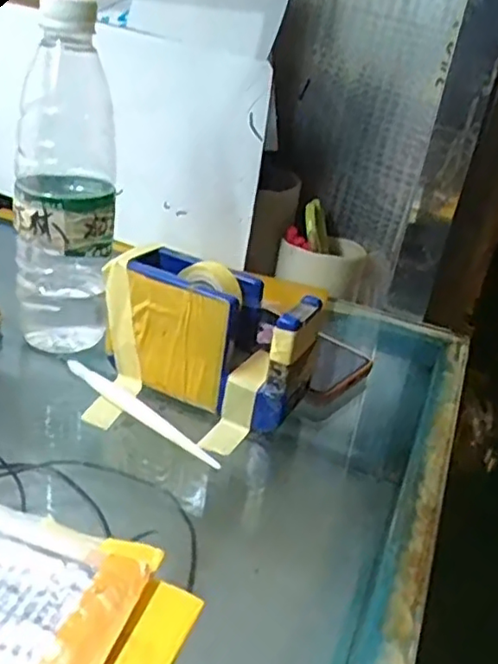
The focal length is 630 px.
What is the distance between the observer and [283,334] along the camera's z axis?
358 millimetres

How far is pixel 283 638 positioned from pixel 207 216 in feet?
1.202

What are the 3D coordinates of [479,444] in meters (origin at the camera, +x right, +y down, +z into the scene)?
(0.174, 0.085, 0.485)

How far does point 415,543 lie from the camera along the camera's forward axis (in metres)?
0.338

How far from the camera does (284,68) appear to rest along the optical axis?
655 mm

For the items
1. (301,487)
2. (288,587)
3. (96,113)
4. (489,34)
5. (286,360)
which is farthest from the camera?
(301,487)

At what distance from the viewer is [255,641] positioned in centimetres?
49.8

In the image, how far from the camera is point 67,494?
568 millimetres

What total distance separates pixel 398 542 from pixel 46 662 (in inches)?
7.14

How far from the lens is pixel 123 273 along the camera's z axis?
0.398m

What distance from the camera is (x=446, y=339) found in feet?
1.817

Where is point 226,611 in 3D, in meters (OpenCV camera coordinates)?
(-0.018, 0.220, 0.509)

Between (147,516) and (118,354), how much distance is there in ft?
0.610

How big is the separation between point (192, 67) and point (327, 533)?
42.6 cm

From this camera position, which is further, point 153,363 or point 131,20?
point 131,20

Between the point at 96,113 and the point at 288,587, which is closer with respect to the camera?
the point at 96,113

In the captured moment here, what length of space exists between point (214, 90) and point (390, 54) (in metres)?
0.175

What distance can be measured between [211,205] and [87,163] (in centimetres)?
18.0

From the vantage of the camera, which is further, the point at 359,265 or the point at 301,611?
the point at 359,265

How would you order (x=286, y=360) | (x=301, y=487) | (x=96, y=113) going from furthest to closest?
(x=301, y=487) > (x=96, y=113) > (x=286, y=360)

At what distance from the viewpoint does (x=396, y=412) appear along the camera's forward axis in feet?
2.043

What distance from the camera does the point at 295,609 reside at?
1.670ft

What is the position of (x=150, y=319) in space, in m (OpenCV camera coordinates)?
(-0.063, -0.008, 0.400)
